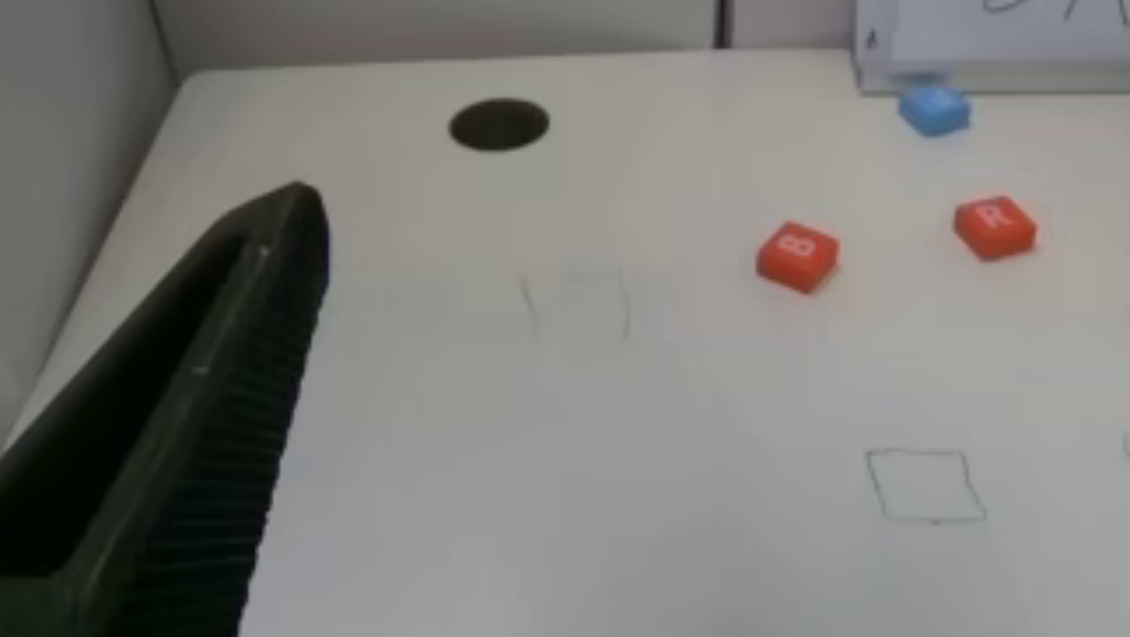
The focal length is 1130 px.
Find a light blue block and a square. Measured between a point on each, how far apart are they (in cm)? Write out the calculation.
Light blue block: at (935, 110), depth ≈ 65.0 cm
Square: at (921, 477), depth ≈ 45.9 cm
Offset in the image plane ≈ 18.4 cm
Depth offset = 65.0 − 45.9 = 19.1 cm
Total distance = √(offset in the image plane² + depth offset²) = √(18.4² + 19.1²) = 26.5 cm
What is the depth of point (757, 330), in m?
0.53
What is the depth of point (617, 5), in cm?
72.0
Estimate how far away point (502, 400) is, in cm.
49.4
